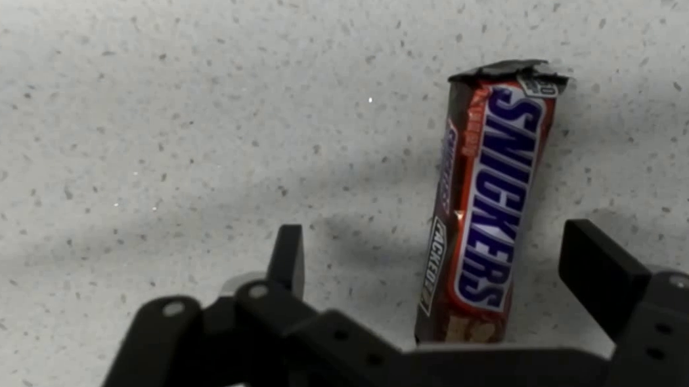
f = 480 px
Q: Find the depth of point (344, 283). [inches] No need to be exact.
A: approximately 8 inches
Q: From where this photo was taken, how far away is the candy bar seen at (488, 198) (inches)? No need to be exact.
A: approximately 6 inches
Q: Out of point (97, 294) and point (293, 96), which one is the farther away?
A: point (97, 294)
Q: Point (17, 29) to the candy bar seen at (488, 198), how far (inches)? No need to be exact.
A: approximately 7 inches
Q: Point (166, 163) is how far from the camera (inches)? No need to be exact.
A: approximately 7 inches
Q: Depth reading at point (17, 29) (inches)? No need to be exact.
A: approximately 6 inches
Q: What distance is there between point (344, 283) and point (293, 96) (inches)? No need to be exact.
A: approximately 3 inches
Q: Compute the depth of point (57, 18) in camera coordinates. [inches] No need to be exact.
A: approximately 6 inches
